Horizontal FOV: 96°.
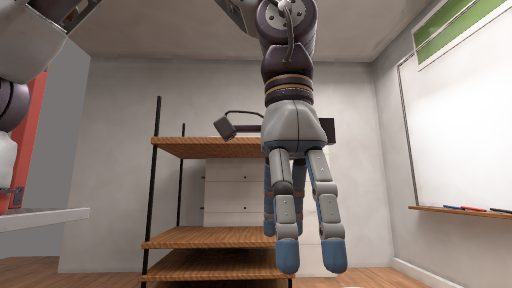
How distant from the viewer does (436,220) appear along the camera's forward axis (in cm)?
229.2

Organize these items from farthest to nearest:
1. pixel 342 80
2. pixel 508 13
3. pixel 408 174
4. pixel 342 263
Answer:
pixel 342 80, pixel 408 174, pixel 508 13, pixel 342 263

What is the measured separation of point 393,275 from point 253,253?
1.631 m

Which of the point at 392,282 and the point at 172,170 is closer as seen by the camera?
the point at 392,282

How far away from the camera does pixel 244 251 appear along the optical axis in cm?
246.2

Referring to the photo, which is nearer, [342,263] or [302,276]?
[342,263]

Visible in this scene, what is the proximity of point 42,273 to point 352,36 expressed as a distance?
472.7 centimetres

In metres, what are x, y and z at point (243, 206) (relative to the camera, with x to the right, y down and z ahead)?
(-0.144, 0.721, 2.665)

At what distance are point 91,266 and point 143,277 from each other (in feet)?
5.196

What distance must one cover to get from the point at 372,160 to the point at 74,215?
10.951 ft

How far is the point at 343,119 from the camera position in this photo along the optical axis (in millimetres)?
3284

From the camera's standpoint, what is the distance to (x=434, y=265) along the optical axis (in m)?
2.314

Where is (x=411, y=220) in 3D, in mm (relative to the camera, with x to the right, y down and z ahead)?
(1775, 873, 2638)

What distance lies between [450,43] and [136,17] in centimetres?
314.0

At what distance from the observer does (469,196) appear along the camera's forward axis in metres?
1.884

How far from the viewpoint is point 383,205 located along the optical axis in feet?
10.043

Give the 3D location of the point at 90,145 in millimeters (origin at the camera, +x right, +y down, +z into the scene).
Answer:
(-2191, 20, 3060)

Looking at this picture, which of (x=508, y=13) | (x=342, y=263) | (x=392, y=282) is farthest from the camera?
(x=392, y=282)

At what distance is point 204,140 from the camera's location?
6.497 feet

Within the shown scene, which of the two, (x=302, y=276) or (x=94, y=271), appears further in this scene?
(x=94, y=271)

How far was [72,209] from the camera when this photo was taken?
0.511 meters

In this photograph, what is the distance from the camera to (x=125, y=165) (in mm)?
3026

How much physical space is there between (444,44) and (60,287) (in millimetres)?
4386
